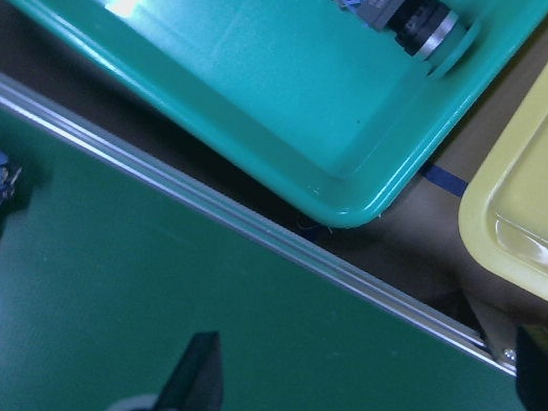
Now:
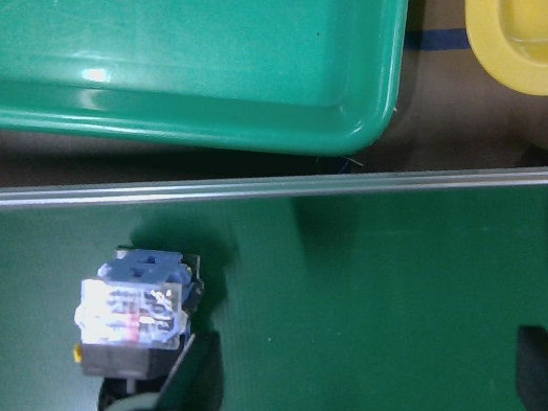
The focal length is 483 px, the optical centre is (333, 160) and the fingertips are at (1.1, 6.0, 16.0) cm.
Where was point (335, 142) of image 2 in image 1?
[321, 213]
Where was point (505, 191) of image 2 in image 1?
[405, 326]
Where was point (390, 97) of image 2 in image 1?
[381, 206]
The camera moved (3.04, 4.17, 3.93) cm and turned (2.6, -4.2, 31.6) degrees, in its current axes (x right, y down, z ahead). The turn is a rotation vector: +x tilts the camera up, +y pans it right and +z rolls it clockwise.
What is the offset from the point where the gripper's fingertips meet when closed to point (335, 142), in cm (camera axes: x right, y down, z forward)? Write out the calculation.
Match in image 1: (321, 213)
Lens distortion: small
Without the rotation = (321, 213) rotated by (-2.6, 4.2, -31.6) degrees = (390, 223)
Shift in y = 223 − 142 = 81 px
Pixels from centre = 223 − 160 = 63 px
Depth = (focal length × move down − pixels from centre × move ahead) ÷ shift = (483 × 4.17 − 63 × 3.93) ÷ 81 = (2014.11 − 247.59) ÷ 81 = 1766.52 ÷ 81 = 21.8 cm
Right of the camera = (x − centre x) × depth ÷ focal length = (335 − 333) × 21.8 ÷ 483 = 0.1 cm
Down from the camera = (y − centre y) × depth ÷ focal length = (142 − 160) × 21.8 ÷ 483 = -0.8 cm
Offset = (right, down, depth) − fingertips = (0.1, -0.8, 21.8) − (1.1, 6.0, 16.0) = (-1.0, -6.8, 5.8) cm
If I closed now, would that point be between the fingertips? no
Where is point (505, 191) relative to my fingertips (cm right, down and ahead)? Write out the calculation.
Match in image 1: (405, 326)
Lens distortion: small
Without the rotation = (405, 326) rotated by (-2.6, 4.2, -31.6) degrees = (527, 279)
Shift in y = 279 − 191 = 88 px
Pixels from centre = 279 − 160 = 119 px
Depth = (focal length × move down − pixels from centre × move ahead) ÷ shift = (483 × 4.17 − 119 × 3.93) ÷ 88 = (2014.11 − 467.67) ÷ 88 = 1546.44 ÷ 88 = 17.6 cm
Right of the camera = (x − centre x) × depth ÷ focal length = (505 − 333) × 17.6 ÷ 483 = 6.3 cm
Down from the camera = (y − centre y) × depth ÷ focal length = (191 − 160) × 17.6 ÷ 483 = 1.1 cm
Offset = (right, down, depth) − fingertips = (6.3, 1.1, 17.6) − (1.1, 6.0, 16.0) = (5.2, -4.9, 1.6) cm
If I closed now, would that point be between the fingertips? no
